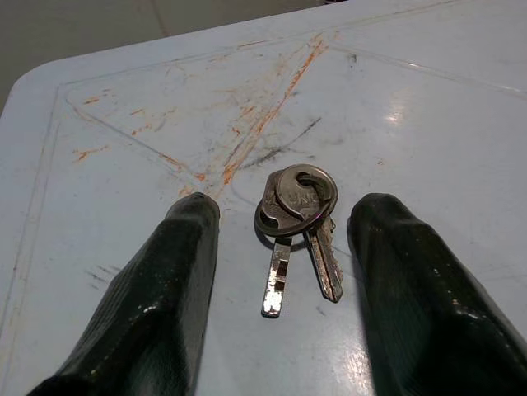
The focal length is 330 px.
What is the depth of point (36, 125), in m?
0.16
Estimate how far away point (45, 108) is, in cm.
16.3
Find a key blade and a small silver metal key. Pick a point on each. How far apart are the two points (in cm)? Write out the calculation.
Key blade: at (272, 307), depth ~ 9.2 cm
Small silver metal key: at (297, 197), depth ~ 10.9 cm
Gap across the image ~ 3.2 cm
Depth gap = 10.9 - 9.2 = 1.7 cm
Distance = sqrt(gap across the image**2 + depth gap**2) = sqrt(3.2**2 + 1.7**2) = 3.6 cm
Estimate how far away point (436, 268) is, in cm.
6.8
